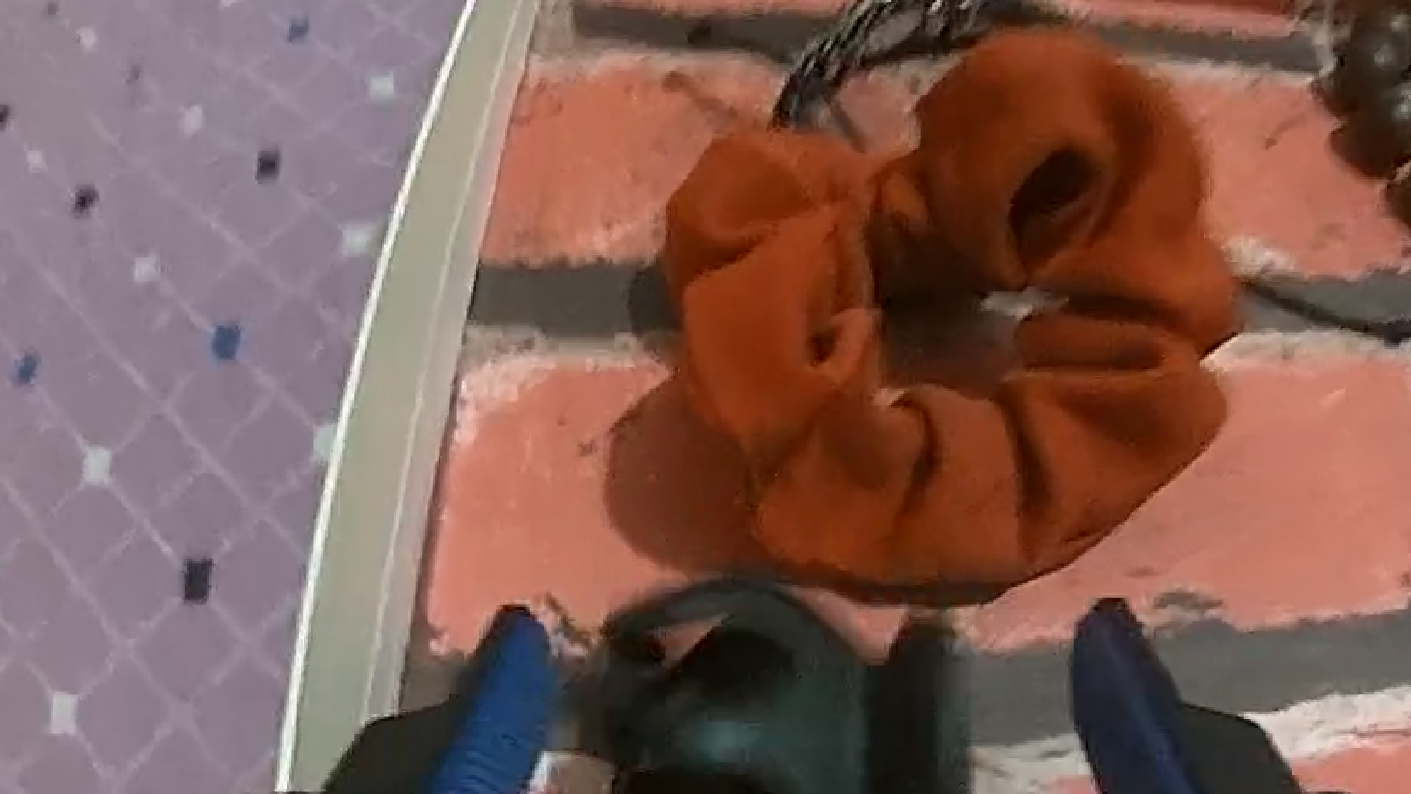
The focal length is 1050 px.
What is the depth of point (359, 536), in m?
0.14
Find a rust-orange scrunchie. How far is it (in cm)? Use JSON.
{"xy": [1053, 172], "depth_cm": 15.2}
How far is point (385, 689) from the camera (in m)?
0.14
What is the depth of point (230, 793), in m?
0.14
